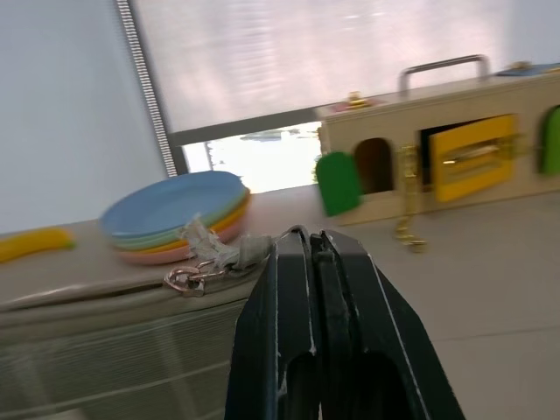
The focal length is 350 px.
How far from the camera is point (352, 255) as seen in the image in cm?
7.7

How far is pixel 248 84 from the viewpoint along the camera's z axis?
755 mm

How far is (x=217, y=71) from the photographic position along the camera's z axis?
2.468ft

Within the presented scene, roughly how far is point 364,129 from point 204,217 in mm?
206

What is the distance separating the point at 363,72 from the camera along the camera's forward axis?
2.346ft

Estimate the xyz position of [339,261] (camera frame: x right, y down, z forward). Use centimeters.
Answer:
(1.4, 1.1, 7.6)

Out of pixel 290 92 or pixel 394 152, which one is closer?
pixel 394 152

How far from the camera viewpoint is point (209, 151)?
86.1 cm

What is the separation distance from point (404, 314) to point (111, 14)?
2.883 ft

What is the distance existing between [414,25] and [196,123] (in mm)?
497

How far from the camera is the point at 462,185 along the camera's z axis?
1.264ft

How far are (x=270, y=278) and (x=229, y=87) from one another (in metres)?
0.753

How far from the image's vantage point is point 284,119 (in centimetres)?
76.2

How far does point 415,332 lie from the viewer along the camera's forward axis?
62 millimetres

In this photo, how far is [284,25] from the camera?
706 mm

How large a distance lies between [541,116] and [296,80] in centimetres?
47.3

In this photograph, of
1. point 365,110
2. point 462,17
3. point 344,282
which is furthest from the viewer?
point 462,17

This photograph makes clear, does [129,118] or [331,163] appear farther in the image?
[129,118]

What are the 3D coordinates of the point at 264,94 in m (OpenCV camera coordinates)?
(-0.023, -0.253, 0.758)

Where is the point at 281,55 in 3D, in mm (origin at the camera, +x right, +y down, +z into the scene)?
(13, -327, 727)

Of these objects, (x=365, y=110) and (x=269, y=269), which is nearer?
(x=269, y=269)

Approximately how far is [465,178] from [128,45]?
70.0 cm

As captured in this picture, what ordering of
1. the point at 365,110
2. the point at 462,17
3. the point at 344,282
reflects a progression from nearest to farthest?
the point at 344,282, the point at 365,110, the point at 462,17
